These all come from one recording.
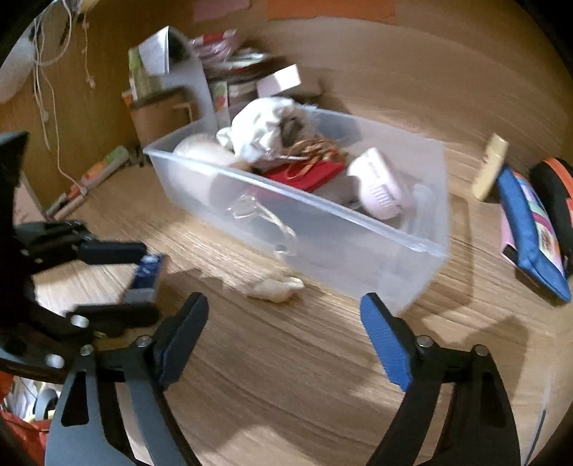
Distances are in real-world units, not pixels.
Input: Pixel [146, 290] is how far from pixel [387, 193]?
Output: 168 mm
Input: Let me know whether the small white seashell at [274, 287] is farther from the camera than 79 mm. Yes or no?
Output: yes
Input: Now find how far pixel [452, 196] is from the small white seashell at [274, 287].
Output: 244 mm
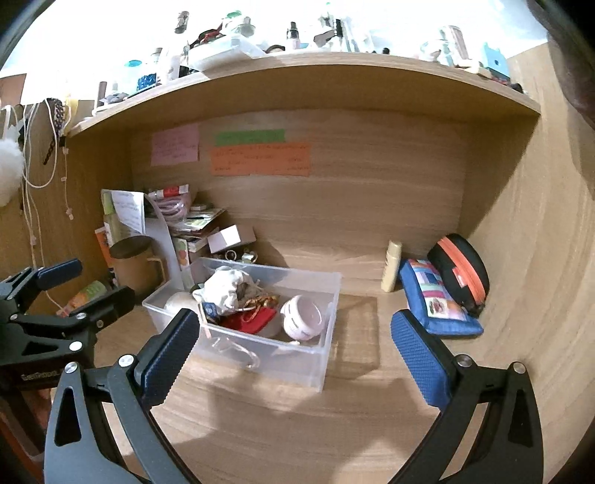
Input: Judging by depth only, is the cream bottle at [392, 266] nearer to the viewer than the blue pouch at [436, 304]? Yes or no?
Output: no
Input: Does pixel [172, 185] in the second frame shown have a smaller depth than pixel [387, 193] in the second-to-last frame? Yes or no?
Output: no
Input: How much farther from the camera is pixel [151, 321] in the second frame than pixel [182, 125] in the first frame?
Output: 45 mm
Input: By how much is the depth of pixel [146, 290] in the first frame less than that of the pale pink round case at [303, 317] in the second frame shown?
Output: 165 mm
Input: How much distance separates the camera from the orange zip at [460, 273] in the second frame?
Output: 253 mm
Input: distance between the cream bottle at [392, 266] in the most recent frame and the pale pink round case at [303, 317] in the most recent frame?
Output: 194 mm
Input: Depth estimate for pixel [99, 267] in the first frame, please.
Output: 161 mm
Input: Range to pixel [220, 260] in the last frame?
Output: 369 mm
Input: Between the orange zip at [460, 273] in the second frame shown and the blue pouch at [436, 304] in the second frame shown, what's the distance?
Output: 55 mm
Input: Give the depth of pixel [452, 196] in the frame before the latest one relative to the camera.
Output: 213 mm
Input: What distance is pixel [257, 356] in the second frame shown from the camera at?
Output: 227 mm
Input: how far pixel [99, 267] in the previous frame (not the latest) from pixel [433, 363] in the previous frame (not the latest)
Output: 256 mm
